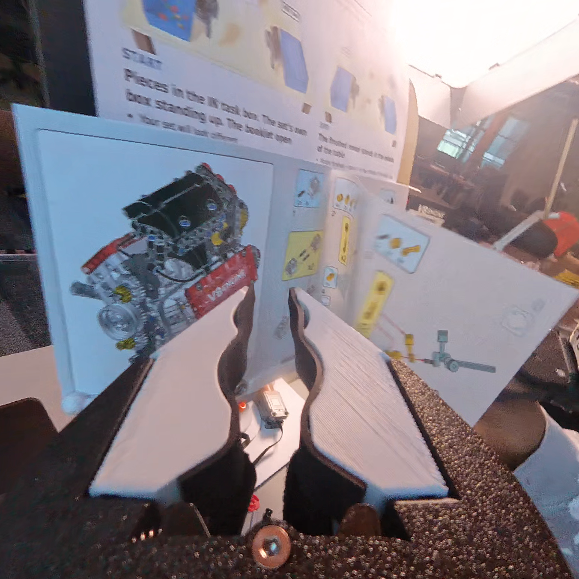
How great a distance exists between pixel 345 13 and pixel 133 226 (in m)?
0.209

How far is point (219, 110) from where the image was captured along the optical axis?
0.592 ft

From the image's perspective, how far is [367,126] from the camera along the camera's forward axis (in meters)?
0.294

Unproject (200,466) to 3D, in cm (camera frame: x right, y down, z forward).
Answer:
(-1.7, 3.5, 6.3)

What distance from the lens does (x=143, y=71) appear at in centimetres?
14.9

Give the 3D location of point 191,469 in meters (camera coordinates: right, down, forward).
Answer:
(-0.019, 0.035, 0.062)

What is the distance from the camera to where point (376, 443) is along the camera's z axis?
0.070 m

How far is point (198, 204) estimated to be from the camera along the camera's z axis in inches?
6.75

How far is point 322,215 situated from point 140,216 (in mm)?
125

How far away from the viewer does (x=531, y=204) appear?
9.274 feet

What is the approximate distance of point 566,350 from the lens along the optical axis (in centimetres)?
25.4

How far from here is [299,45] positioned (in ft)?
0.717

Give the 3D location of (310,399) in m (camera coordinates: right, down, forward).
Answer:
(0.005, 0.029, 0.086)

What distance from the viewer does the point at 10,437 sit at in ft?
0.912

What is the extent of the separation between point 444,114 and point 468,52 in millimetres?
84
